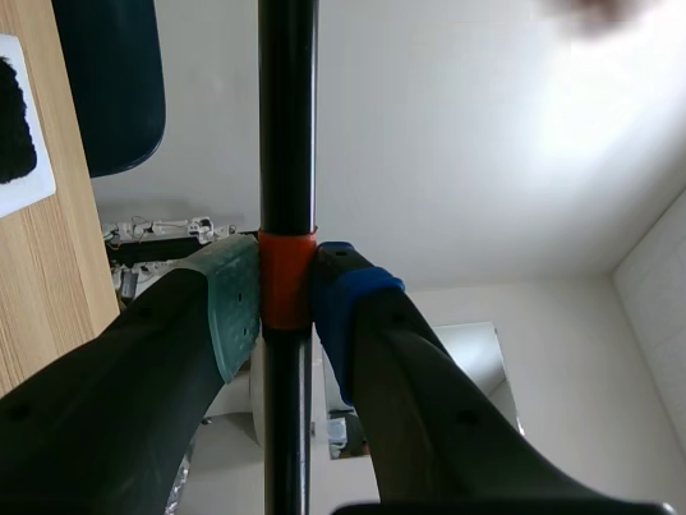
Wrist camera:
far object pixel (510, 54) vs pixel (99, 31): pixel (510, 54)
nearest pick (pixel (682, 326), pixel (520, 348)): pixel (682, 326)
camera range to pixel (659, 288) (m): 2.33
